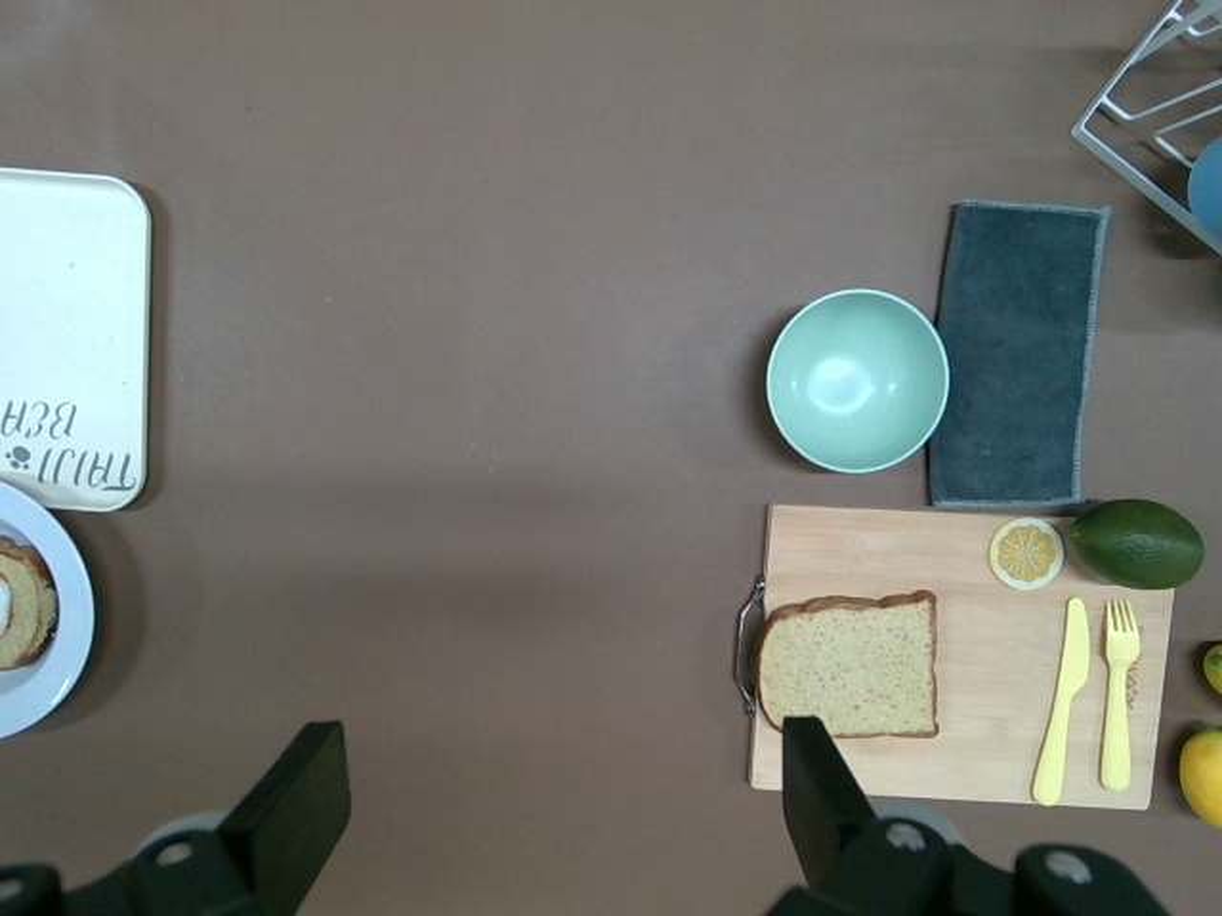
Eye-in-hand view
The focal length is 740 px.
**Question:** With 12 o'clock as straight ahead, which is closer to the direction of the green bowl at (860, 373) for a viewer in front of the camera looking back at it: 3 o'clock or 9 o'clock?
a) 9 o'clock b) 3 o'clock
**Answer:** a)

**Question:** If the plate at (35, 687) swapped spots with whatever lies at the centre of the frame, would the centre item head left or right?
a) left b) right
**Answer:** a)

